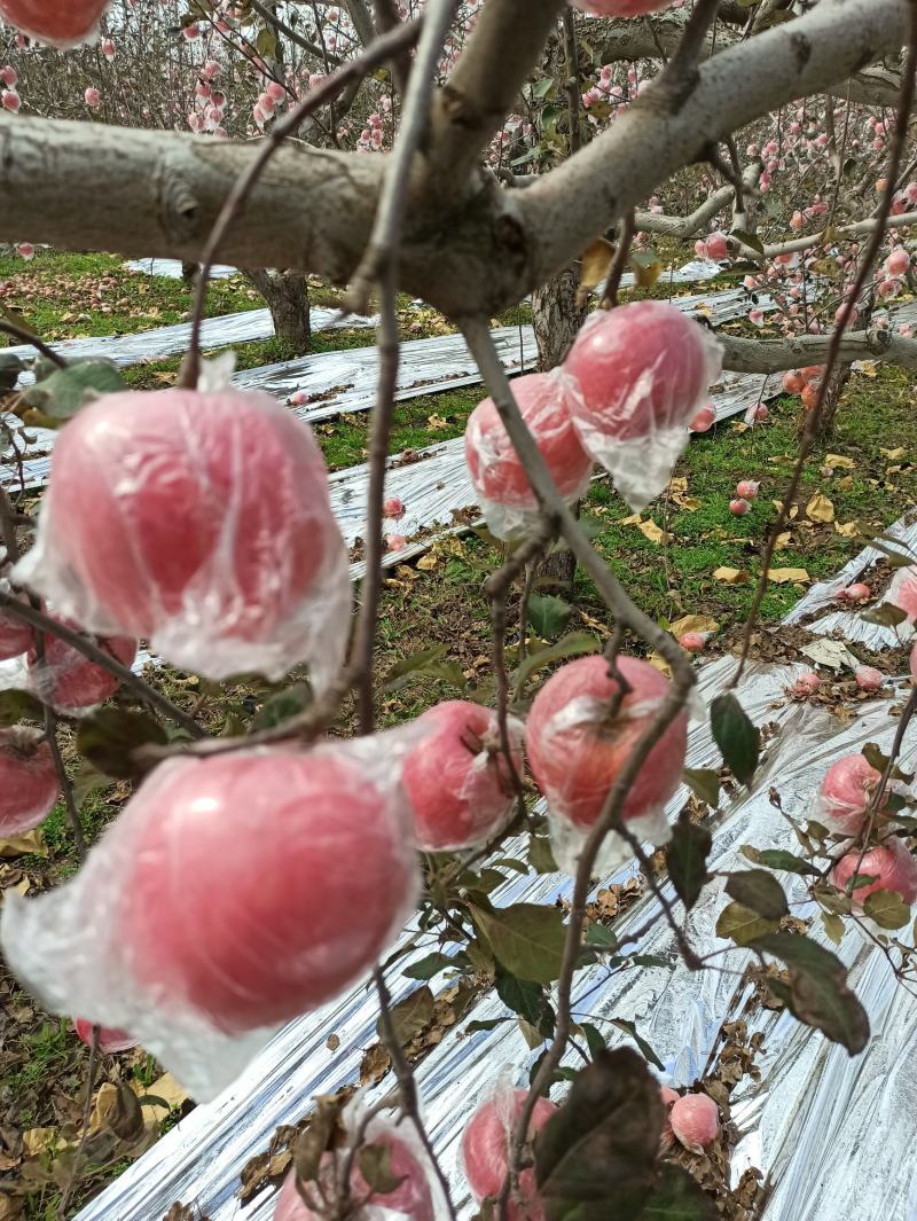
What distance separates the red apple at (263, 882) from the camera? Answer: Around 35.3cm
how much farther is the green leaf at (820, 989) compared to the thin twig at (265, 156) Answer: Around 13.8cm
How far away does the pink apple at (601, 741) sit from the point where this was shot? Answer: Around 49.2cm
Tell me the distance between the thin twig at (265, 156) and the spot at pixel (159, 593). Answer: Around 14.6cm
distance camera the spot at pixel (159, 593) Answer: Around 38.9cm
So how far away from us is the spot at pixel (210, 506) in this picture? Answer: Around 37.7cm
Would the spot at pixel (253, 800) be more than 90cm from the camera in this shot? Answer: No
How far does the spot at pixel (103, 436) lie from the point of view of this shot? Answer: Around 37.9cm
